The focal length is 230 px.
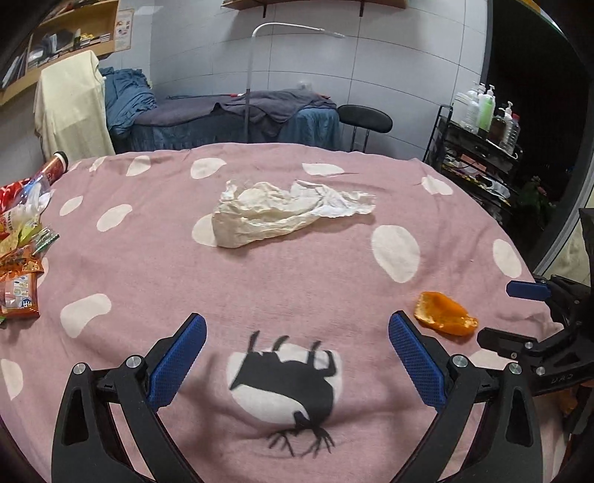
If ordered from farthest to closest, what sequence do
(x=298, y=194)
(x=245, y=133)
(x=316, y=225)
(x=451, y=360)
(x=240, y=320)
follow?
1. (x=245, y=133)
2. (x=298, y=194)
3. (x=316, y=225)
4. (x=240, y=320)
5. (x=451, y=360)

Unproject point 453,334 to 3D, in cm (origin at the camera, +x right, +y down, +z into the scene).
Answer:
(16.9, 9.2, 19.3)

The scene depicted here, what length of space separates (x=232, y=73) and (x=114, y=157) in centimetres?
146.8

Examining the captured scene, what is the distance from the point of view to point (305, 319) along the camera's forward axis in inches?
6.48

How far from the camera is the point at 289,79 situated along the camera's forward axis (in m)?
1.22

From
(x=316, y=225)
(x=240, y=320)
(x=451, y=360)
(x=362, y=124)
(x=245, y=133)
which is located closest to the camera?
(x=451, y=360)

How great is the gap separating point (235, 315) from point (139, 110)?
1.75 metres

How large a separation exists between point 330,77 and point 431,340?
150.3cm

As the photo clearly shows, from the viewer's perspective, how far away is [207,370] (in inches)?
4.63

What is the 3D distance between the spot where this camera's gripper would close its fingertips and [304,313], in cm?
4.1

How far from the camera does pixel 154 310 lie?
16.3 centimetres

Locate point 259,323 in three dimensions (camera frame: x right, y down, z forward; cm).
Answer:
(-2.9, 5.4, 16.0)

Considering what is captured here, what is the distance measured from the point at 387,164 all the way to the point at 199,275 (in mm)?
361

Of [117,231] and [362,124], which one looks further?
[362,124]

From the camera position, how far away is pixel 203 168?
1.190 feet

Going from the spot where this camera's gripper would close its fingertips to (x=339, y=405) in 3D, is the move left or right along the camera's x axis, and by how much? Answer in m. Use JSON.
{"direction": "right", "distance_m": 0.023}

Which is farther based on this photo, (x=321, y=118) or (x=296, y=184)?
(x=321, y=118)

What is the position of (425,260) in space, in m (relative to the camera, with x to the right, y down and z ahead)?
(0.152, 0.013, 0.242)

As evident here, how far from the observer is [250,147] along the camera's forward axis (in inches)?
15.98

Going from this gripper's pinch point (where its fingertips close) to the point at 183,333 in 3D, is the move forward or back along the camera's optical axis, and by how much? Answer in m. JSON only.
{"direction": "back", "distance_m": 0.043}

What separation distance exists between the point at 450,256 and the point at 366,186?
149 millimetres

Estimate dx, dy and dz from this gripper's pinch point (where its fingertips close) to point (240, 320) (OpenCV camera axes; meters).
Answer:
(-0.043, 0.018, 0.032)

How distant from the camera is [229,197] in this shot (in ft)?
0.66

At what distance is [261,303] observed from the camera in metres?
0.17

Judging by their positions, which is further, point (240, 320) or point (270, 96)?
point (270, 96)

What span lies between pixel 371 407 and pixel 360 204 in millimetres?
215

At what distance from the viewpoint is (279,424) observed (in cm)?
9.8
